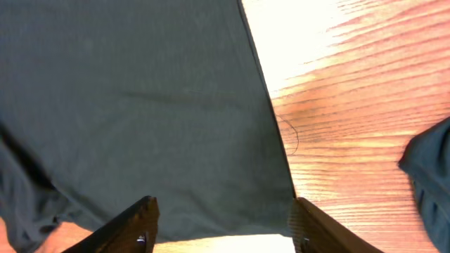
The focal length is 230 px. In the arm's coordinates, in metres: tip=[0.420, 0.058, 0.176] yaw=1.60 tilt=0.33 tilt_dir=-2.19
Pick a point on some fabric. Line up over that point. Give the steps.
Fabric: pixel (138, 119)
Spot straight below the gripper: (264, 119)
Offset right in the picture ≈ -0.175 m
Offset up in the picture ≈ -0.010 m
Picture right, in the arm's axes = (cos(yaw), sin(yaw)) = (cos(1.60), sin(1.60)) = (-0.029, 1.000)
Picture up, in the arm's axes = (-sin(yaw), cos(yaw)) = (-1.000, -0.029)
Move = offset right × picture right + offset up × picture up = -0.175 × (-0.029, 1.000) + (-0.010) × (-1.000, -0.029) = (0.015, -0.175) m
Target = tip + move = (0.420, 0.058) + (0.015, -0.175) = (0.435, -0.117) m
Distance to move = √(0.015² + (-0.175)²) = 0.176 m
Already lined up (within 0.02 m)? 0.176 ≥ 0.02, so no
